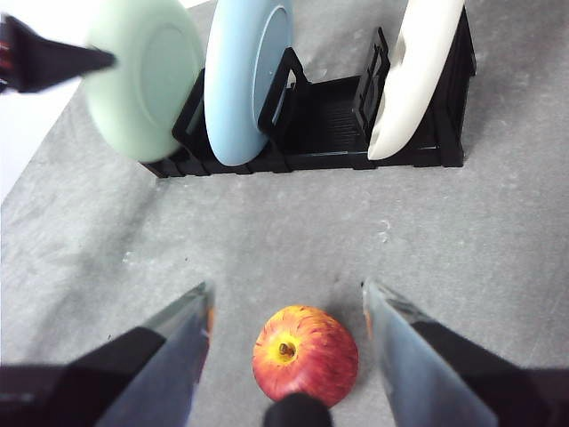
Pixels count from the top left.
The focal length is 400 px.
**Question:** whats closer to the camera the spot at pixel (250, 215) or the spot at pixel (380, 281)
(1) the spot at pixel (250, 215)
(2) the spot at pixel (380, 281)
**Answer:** (2)

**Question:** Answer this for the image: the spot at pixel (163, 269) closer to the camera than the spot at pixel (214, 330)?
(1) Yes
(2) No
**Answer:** (2)

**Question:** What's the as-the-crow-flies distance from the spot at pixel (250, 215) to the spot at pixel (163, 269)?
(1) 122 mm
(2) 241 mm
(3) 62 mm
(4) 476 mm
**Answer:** (1)

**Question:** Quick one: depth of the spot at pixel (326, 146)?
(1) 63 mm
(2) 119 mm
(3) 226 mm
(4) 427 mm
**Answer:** (4)

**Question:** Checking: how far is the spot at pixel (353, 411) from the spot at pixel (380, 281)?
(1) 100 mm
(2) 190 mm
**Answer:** (1)

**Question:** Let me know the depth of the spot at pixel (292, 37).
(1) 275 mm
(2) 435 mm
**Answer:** (2)

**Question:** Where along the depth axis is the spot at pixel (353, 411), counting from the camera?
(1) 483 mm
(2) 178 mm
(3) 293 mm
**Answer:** (3)

